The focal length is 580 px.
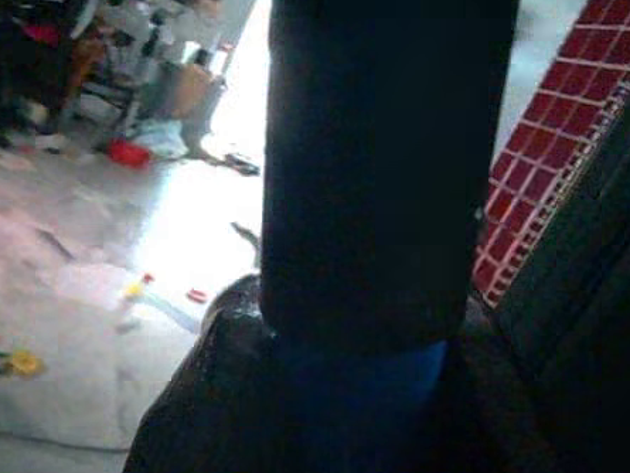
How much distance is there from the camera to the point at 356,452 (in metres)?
0.067

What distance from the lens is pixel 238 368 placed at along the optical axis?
0.210 feet

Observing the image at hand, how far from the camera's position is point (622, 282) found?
76.2 centimetres

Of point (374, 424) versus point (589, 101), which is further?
point (589, 101)

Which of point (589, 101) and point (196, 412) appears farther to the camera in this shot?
point (589, 101)

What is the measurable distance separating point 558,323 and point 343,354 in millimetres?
811

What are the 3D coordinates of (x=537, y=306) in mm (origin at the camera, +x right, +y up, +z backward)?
(302, -97, -798)

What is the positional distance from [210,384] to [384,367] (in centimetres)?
1.9

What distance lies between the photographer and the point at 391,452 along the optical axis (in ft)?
0.220

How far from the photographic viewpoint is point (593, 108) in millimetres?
781

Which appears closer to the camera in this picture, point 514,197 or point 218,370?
point 218,370

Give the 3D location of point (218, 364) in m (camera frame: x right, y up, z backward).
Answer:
(-0.011, -0.014, -0.064)

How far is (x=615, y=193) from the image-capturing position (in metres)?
0.747

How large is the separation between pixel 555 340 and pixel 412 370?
2.660 ft

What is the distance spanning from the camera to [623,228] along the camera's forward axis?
0.759 m

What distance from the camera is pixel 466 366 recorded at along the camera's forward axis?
66 millimetres
